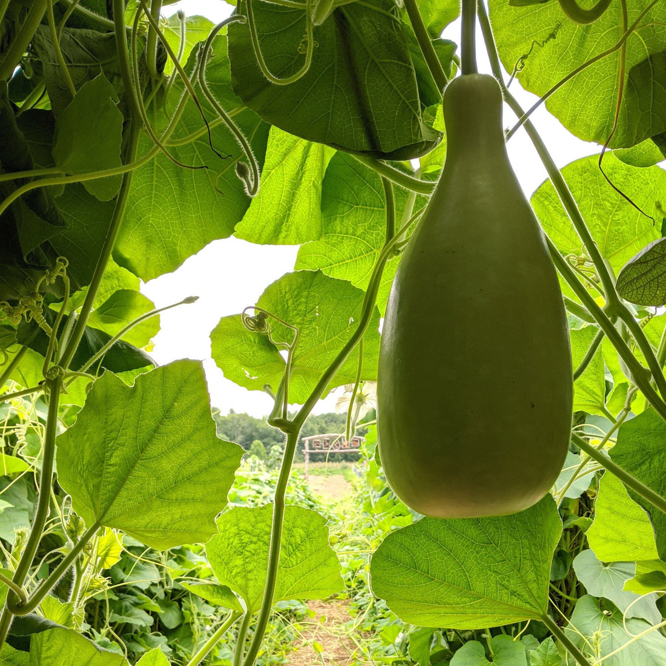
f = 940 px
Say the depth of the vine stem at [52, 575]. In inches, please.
30.9 inches from the camera.

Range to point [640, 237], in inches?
44.5 inches or so.

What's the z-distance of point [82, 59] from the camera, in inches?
35.0 inches.

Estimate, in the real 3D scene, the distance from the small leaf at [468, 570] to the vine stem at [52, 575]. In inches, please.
Straight line: 16.6 inches.

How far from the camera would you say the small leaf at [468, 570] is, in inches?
It's roughly 38.2 inches from the lens.

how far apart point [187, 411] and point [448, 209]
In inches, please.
About 13.7 inches.

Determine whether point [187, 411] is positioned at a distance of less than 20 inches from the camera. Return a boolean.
false

